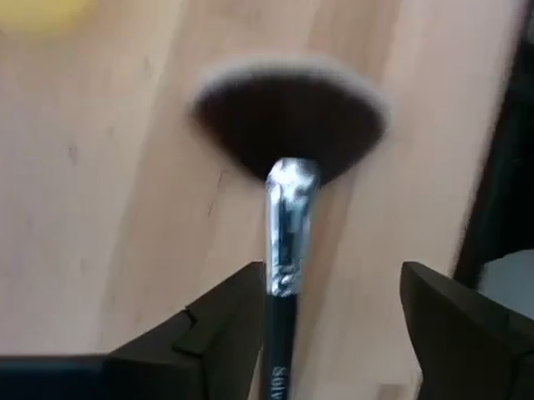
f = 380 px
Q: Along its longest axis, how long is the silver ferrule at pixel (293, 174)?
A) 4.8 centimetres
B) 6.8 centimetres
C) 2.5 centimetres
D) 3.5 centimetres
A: A) 4.8 centimetres
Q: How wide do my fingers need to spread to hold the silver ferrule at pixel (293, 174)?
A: 1.5 centimetres
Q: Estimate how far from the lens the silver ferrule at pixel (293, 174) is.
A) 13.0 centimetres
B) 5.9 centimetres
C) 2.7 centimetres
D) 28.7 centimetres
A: A) 13.0 centimetres
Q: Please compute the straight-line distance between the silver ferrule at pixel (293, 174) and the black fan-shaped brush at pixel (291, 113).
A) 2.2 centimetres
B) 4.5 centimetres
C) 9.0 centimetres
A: A) 2.2 centimetres
